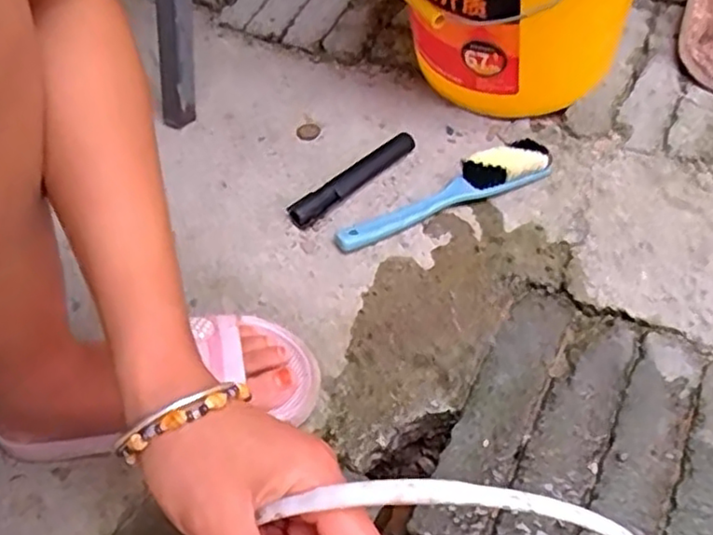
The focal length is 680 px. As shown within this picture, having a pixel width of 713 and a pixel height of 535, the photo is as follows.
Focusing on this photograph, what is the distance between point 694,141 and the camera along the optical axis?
2.239 ft

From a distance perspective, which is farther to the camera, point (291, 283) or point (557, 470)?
point (291, 283)

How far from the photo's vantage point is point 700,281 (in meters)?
0.57

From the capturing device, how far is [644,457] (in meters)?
0.49

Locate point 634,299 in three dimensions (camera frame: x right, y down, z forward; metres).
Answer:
(0.237, 0.027, 0.570)

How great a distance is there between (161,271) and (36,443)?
0.836 feet

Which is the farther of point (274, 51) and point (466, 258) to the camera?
point (274, 51)

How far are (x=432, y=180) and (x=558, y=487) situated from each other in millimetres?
323

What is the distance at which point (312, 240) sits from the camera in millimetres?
631

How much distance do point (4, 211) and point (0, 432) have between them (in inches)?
9.84

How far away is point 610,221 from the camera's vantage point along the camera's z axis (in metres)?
0.63

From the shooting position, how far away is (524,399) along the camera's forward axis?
1.723 ft

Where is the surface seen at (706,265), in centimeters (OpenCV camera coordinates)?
(30.8, -0.2, 58.4)

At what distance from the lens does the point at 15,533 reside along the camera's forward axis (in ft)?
1.57

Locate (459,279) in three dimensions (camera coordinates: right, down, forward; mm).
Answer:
(91, 10, 599)

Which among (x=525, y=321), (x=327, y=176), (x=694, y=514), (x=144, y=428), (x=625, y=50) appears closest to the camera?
(x=144, y=428)

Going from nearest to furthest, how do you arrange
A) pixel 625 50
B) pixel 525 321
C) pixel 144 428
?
pixel 144 428 < pixel 525 321 < pixel 625 50

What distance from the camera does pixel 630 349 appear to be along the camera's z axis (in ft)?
1.80

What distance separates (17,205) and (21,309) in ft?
0.26

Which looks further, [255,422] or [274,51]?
[274,51]

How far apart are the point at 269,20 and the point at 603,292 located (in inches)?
21.52

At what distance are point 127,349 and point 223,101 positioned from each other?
534mm

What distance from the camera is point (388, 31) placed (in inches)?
32.96
